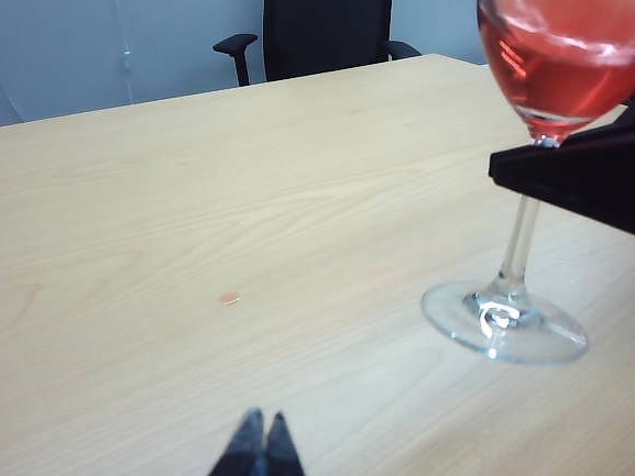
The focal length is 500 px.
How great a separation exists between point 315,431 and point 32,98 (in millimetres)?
1735

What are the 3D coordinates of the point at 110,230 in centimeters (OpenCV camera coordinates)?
(-17.2, -0.6, 41.6)

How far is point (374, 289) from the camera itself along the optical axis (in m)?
0.353

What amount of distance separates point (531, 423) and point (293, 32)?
5.636 ft

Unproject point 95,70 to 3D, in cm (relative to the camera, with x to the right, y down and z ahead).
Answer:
(-74.7, -56.3, 167.7)

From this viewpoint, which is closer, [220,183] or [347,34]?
[220,183]

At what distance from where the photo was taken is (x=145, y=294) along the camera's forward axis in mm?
347

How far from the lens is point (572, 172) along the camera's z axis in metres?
0.191

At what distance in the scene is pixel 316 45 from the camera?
1.752 meters

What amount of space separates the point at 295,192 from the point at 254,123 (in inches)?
7.65

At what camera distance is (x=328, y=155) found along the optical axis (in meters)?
0.551

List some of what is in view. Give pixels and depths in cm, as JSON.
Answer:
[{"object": "black chair", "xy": [329, 15], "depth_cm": 171.1}, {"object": "table", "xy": [174, 208], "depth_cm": 44.7}, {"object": "goblet", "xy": [564, 63], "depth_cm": 16.8}]

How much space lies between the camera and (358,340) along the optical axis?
31.0 centimetres

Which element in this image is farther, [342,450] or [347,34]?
[347,34]

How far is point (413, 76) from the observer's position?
2.688 feet

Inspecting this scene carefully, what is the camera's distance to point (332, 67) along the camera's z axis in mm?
1763

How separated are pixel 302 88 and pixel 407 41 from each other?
1694 millimetres

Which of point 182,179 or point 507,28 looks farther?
point 182,179
